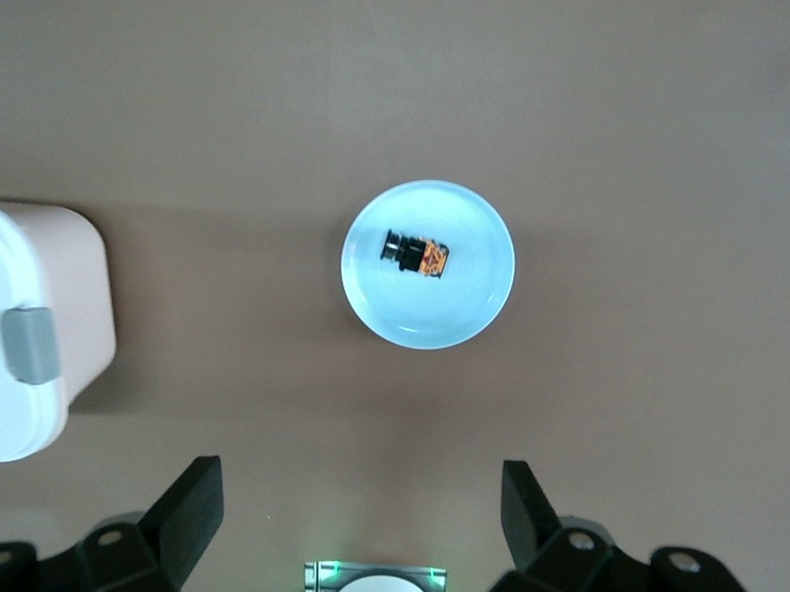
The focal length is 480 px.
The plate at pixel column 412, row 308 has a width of 18 cm.
